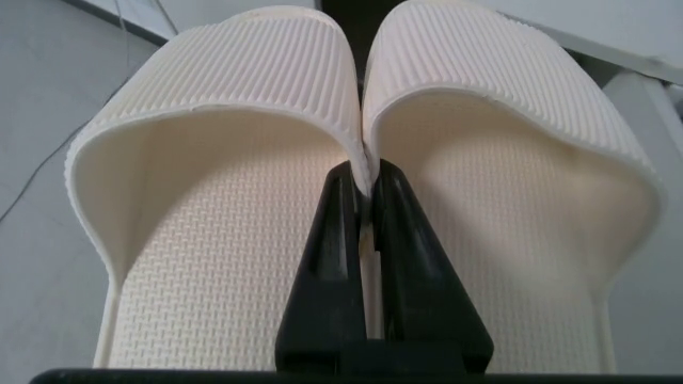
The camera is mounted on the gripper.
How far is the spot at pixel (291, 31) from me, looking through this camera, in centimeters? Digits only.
19.4
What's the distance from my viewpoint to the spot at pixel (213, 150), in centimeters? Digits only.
21.7
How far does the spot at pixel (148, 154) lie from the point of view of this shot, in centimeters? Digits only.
20.7
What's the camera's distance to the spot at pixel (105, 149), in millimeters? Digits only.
166
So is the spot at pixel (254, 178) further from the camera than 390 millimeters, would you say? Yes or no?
No.
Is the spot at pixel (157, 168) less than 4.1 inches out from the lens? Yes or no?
No.
